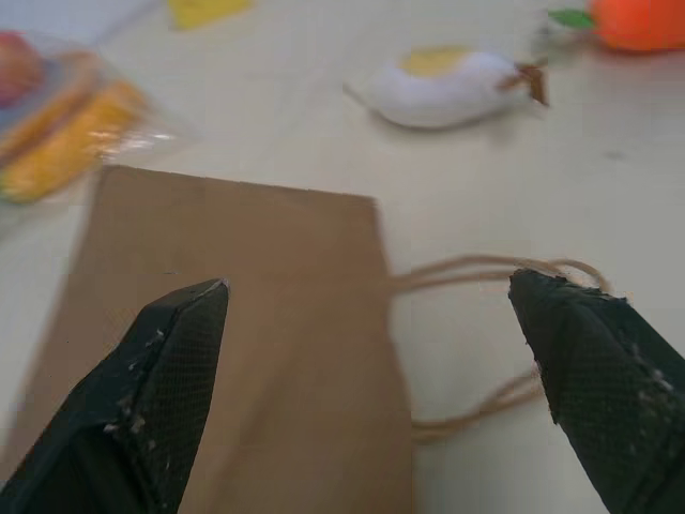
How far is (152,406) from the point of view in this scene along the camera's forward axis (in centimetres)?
6.2

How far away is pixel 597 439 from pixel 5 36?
0.517 m

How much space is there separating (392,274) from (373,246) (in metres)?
0.019

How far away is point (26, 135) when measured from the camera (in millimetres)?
343

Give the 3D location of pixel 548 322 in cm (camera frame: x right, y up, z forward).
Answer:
(4.1, -1.3, 8.3)

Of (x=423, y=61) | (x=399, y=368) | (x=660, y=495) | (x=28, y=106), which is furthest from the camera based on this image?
(x=28, y=106)

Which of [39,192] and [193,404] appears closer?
[193,404]

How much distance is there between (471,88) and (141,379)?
10.05 inches

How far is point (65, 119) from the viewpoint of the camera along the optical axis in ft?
1.162

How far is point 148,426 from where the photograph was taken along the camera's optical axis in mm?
61

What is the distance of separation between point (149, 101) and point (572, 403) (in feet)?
1.492

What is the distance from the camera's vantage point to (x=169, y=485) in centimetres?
6.6

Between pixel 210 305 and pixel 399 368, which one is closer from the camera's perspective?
pixel 210 305

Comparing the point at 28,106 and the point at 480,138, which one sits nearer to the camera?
the point at 480,138

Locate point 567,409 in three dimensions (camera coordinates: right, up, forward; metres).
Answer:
(0.042, -0.028, 0.078)

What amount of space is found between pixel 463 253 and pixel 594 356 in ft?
0.536

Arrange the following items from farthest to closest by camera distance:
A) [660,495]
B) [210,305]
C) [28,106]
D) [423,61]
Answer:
[28,106] > [423,61] > [210,305] > [660,495]

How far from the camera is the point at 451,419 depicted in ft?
0.563

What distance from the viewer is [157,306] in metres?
0.076

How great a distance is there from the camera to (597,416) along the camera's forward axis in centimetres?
7.0

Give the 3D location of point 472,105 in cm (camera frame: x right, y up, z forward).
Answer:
(8.2, 9.6, 26.3)

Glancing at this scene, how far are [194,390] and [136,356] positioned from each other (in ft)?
0.052

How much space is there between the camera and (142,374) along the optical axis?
0.062 meters
